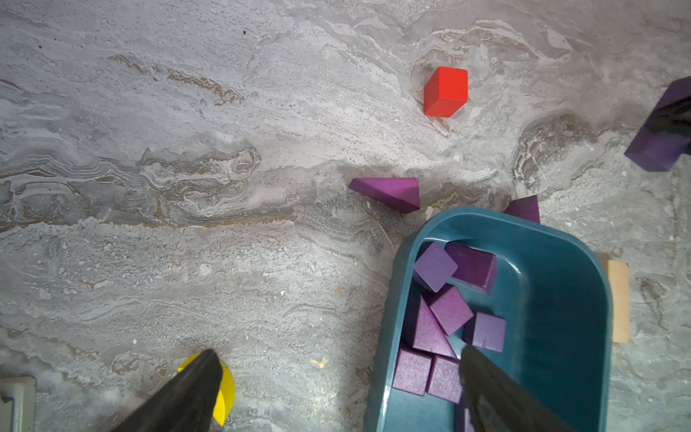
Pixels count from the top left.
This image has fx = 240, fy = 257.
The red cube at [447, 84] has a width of 4.1 centimetres.
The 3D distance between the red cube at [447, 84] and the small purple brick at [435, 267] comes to 15.5 centimetres.
